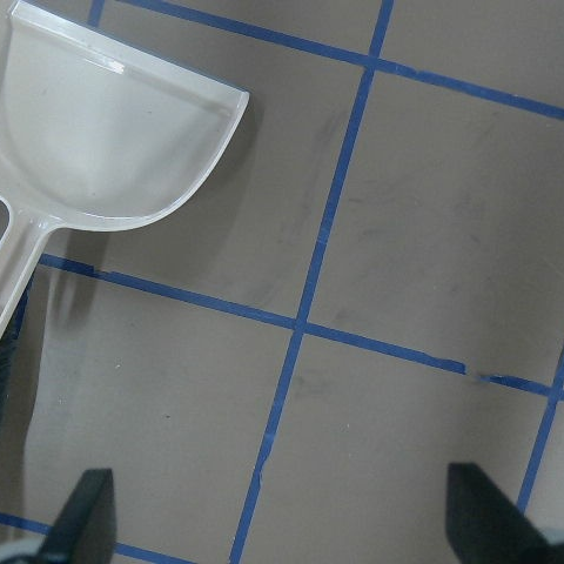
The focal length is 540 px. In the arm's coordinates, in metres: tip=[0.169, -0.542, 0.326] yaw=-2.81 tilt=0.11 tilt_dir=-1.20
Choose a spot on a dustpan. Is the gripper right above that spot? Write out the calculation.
Dustpan: at (91, 134)
Where the gripper would land: (255, 352)
Offset right in the picture ≈ -0.141 m
Offset up in the picture ≈ 0.192 m
Picture right, in the arm's axes = (cos(yaw), sin(yaw)) = (cos(-2.81), sin(-2.81)) = (-0.946, -0.326)
Picture up, in the arm's axes = (-sin(yaw), cos(yaw)) = (0.326, -0.946)
Move = offset right * picture right + offset up * picture up = -0.141 * (-0.946, -0.326) + 0.192 * (0.326, -0.946) = (0.196, -0.136) m
Goal = tip + move = (0.169, -0.542) + (0.196, -0.136) = (0.365, -0.678) m
Distance to move = sqrt(0.196^2 + (-0.136)^2) = 0.239 m
Lined up (within 0.02 m)? 0.239 >= 0.02, so no
